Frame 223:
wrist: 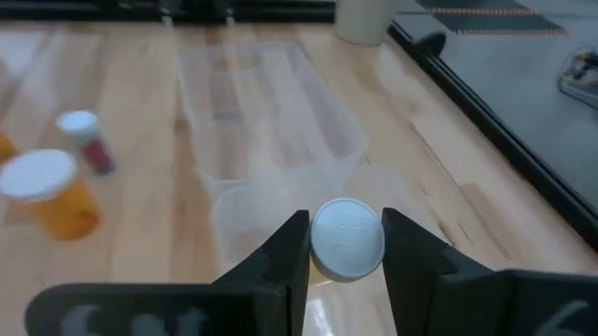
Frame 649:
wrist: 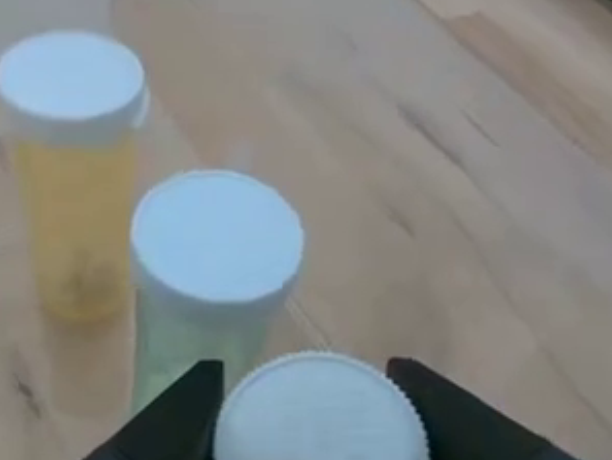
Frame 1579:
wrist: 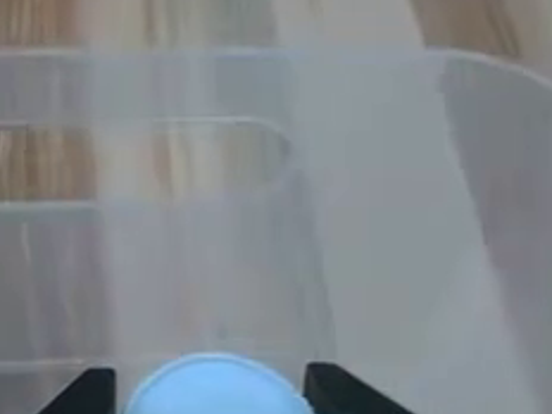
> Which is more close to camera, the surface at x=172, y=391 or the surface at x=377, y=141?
surface at x=172, y=391
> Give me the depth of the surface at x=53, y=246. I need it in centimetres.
17.9
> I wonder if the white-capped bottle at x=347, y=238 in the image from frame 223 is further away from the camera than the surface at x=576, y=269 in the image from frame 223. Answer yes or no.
No.
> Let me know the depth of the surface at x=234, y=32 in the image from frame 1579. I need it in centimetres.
23.5
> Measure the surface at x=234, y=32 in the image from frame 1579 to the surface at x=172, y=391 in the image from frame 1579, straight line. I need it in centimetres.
16.0
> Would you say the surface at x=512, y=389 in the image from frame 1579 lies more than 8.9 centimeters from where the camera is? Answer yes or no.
Yes.
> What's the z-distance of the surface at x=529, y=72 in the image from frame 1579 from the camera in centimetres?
25.0
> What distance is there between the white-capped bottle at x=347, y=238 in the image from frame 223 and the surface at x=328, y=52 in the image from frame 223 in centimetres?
50.3
